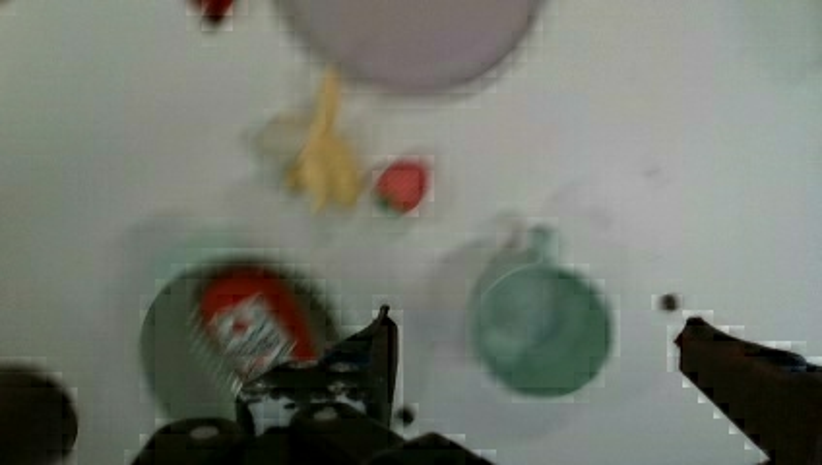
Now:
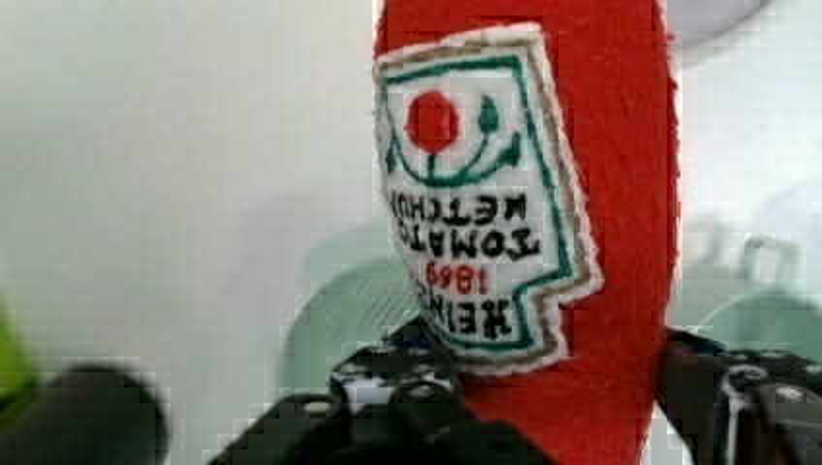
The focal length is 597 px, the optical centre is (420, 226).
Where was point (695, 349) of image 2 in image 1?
on the gripper
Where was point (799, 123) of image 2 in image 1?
out of view
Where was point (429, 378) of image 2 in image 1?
on the gripper
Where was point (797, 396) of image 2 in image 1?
on the gripper
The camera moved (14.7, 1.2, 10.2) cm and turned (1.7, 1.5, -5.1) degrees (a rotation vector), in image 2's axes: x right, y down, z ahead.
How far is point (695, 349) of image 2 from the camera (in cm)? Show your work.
In image 1: it moves with the camera, so can't triangulate
Estimated depth: about 13.7 cm
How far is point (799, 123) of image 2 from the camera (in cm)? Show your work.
In image 1: out of view, so can't triangulate
Estimated depth: about 45.0 cm
